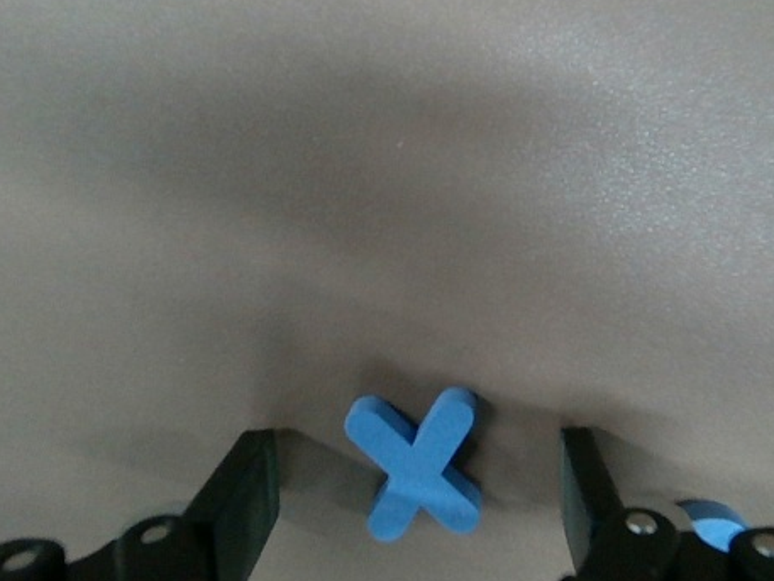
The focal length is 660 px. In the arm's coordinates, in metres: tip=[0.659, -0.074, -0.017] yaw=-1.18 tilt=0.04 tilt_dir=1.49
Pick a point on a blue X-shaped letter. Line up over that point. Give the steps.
Blue X-shaped letter: at (414, 456)
Going straight down, the gripper lands at: (417, 452)
Gap right in the image: about 0.001 m
Gap up in the image: about 0.008 m
Image right, in the arm's axes = (cos(yaw), sin(yaw)) = (cos(-1.18), sin(-1.18)) = (0.381, -0.925)
Image up, in the arm's axes = (-sin(yaw), cos(yaw)) = (0.925, 0.381)
Move = gap right * image right + gap up * image up = 0.001 * (0.381, -0.925) + 0.008 * (0.925, 0.381) = (0.008, 0.002) m
Goal = tip + move = (0.659, -0.074) + (0.008, 0.002) = (0.667, -0.072) m
Length of the move = sqrt(0.008^2 + 0.002^2) = 0.008 m
Lined up to begin with (within 0.02 m)? 0.008 < 0.02, so yes
